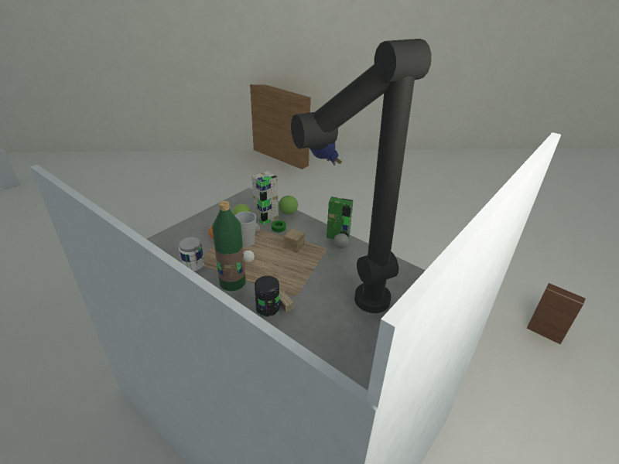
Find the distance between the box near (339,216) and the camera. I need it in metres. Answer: 1.55 m.
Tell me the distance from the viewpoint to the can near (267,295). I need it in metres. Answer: 1.21 m.
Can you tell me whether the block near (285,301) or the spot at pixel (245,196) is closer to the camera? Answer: The block near (285,301).
